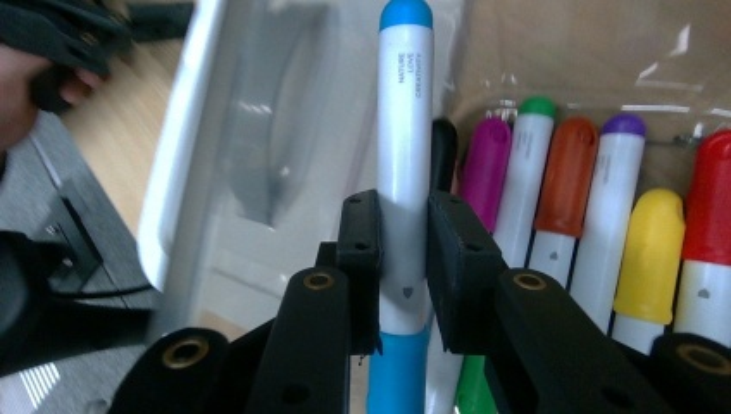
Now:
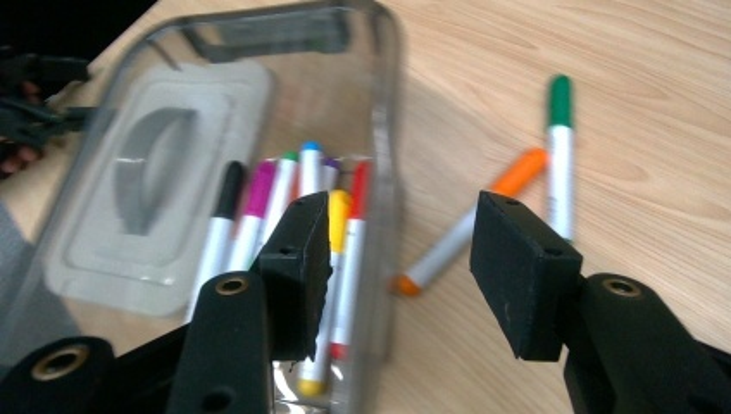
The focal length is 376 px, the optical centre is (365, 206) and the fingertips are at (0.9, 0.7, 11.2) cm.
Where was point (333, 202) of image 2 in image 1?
[654, 216]
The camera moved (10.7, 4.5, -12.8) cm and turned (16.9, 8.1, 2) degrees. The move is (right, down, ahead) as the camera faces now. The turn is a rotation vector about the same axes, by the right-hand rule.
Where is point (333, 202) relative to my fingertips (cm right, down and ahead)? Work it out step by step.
In image 1: (654, 216)
Lens distortion: small
Without the rotation = (654, 216) rotated by (-16.9, -8.1, -2) degrees = (590, 316)
Parallax in x = 590 - 333 = 257 px
Pixels from centre = 590 - 365 = 225 px
Depth = (focal length × move right - pixels from centre × move ahead) / parallax = (376 × 10.7 - 225 × (-12.8)) / 257 = (4023.2 - (-2880)) / 257 = 6903.2 / 257 = 26.9 cm
Right of the camera = (x - centre x) × depth / focal length = (333 - 365) × 26.9 / 376 = -2.3 cm
Down from the camera = (y - centre y) × depth / focal length = (202 - 206) × 26.9 / 376 = -0.3 cm
From the fingertips = (right, down, depth) - fingertips = (-2.3, -0.3, 26.9) - (0.9, 0.7, 11.2) = (-3.2, -1.0, 15.7) cm
Would closing now pinch that exact spot? no
